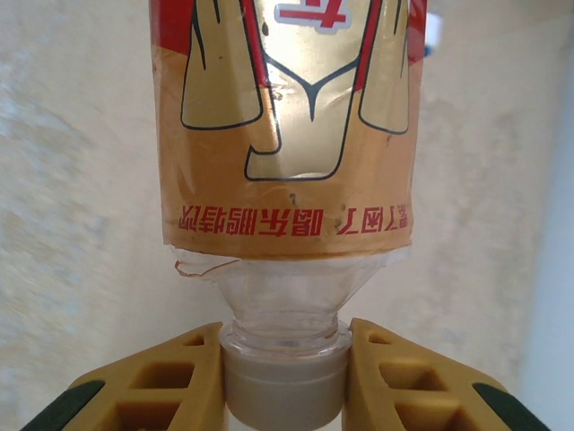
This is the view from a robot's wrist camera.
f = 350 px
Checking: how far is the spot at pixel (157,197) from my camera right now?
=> 18.8 cm
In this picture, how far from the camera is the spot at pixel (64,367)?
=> 16.8 cm
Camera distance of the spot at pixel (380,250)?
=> 6.6 cm
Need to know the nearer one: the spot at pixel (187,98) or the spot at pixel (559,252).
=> the spot at pixel (187,98)
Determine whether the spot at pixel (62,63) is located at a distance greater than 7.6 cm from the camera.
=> yes
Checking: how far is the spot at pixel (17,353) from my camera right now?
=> 15.7 cm
